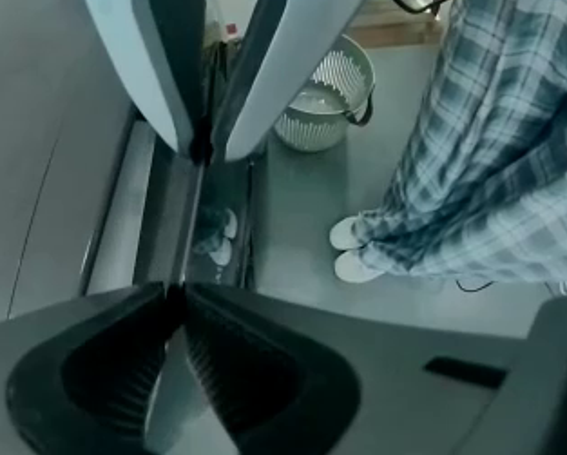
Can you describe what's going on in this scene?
A person in loose plaid trousers and pale footwear is standing on a smooth floor, seen from above past the dark and light parts of a gripper. A light-coloured basket with slotted sides sits on the floor nearby. On the left is a grey surface with a glossy dark panel that reflects the person's feet.
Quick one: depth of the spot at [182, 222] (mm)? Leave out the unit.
126
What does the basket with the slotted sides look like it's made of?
It seems to be made of plastic.
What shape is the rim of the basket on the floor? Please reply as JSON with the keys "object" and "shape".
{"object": "basket rim", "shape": "round"}
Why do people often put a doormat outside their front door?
It lets people wipe dirt and water off their shoes before they come inside.
